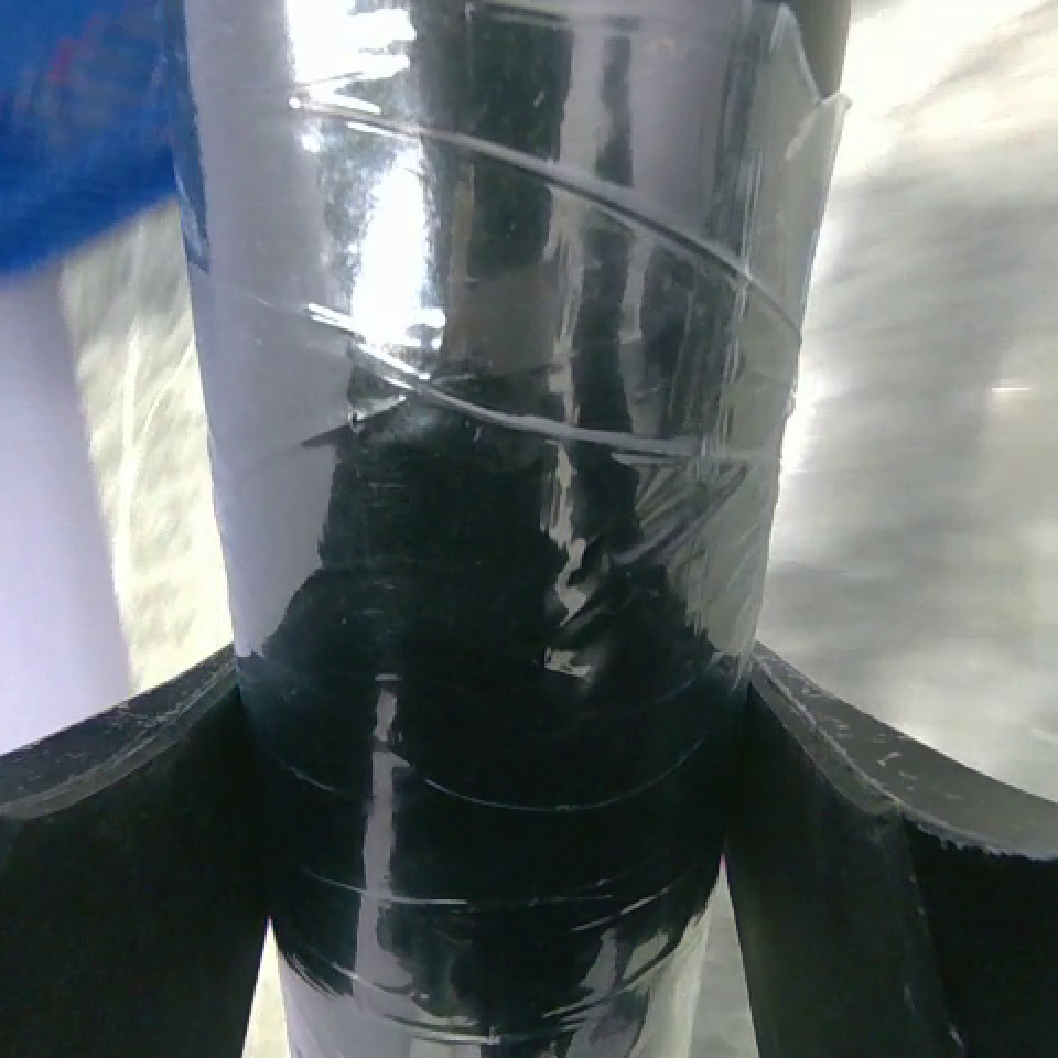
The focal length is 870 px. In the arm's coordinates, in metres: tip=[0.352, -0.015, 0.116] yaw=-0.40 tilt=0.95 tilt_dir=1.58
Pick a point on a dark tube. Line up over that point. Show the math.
Dark tube: at (499, 236)
Where the gripper would land: (513, 637)
Error right in the picture ≈ 0.039 m
Error up in the picture ≈ 0.045 m
Picture right, in the arm's axes = (cos(yaw), sin(yaw)) = (cos(-0.40), sin(-0.40)) = (0.921, -0.389)
Picture up, in the arm's axes = (-sin(yaw), cos(yaw)) = (0.389, 0.921)
Move = error right × picture right + error up × picture up = 0.039 × (0.921, -0.389) + 0.045 × (0.389, 0.921) = (0.053, 0.026) m
Target = tip + move = (0.352, -0.015) + (0.053, 0.026) = (0.405, 0.011) m
Length of the move = √(0.053² + 0.026²) = 0.059 m
Lined up before moving (within 0.02 m)? 0.059 ≥ 0.02, so no
